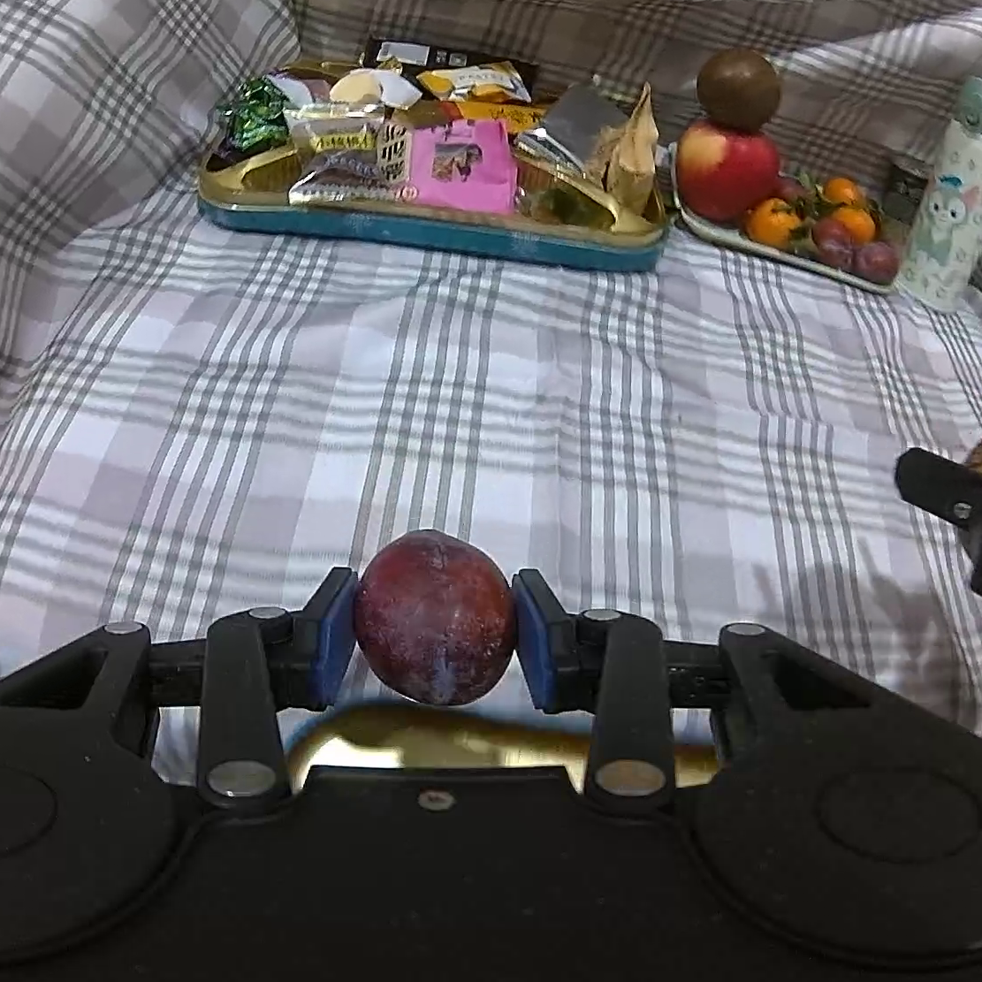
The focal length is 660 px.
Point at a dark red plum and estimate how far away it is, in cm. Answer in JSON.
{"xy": [435, 620], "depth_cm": 12.7}
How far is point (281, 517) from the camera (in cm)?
27.2
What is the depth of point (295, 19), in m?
0.466
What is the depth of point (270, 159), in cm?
38.0
